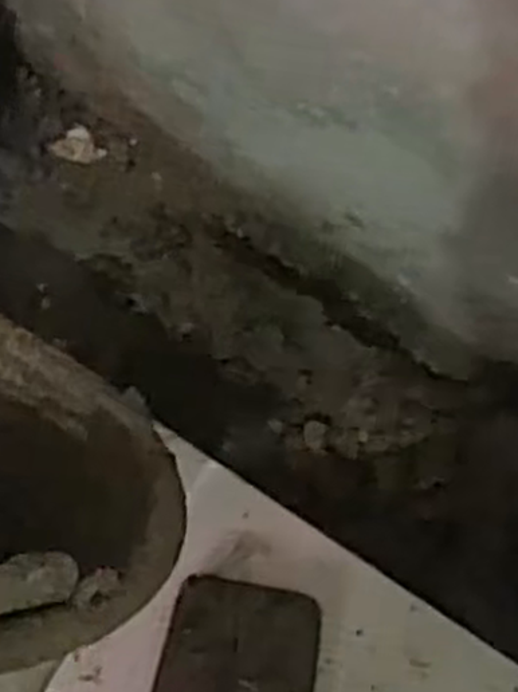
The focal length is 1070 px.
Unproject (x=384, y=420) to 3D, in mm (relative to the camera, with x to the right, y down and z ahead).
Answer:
(81, 49, 697)

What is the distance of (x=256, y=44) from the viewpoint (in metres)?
0.531

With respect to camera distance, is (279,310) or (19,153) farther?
(19,153)

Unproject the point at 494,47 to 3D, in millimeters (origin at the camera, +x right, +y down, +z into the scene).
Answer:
(84, -106, 403)

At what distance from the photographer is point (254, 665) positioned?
635 millimetres

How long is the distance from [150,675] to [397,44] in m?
0.393

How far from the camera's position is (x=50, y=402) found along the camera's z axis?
582 mm

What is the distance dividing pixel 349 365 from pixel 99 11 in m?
0.258

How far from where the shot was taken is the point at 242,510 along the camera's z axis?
0.670 m

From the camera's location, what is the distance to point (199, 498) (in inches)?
26.41

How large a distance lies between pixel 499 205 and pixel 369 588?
10.33 inches

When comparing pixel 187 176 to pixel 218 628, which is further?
pixel 187 176

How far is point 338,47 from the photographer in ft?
1.589

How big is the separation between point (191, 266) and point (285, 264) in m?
0.079

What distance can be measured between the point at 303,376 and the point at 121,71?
21.6 centimetres

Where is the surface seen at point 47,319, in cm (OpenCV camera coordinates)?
(-14.7, -1.8, 74.5)

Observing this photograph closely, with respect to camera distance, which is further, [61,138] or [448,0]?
[61,138]

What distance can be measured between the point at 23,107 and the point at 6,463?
0.955ft

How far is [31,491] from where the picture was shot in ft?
1.905

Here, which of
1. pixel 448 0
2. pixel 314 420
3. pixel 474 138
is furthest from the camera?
pixel 314 420

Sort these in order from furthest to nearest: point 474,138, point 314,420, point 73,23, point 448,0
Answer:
point 314,420, point 73,23, point 474,138, point 448,0

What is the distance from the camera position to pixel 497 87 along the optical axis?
42.8 cm

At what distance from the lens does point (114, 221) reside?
76.1cm
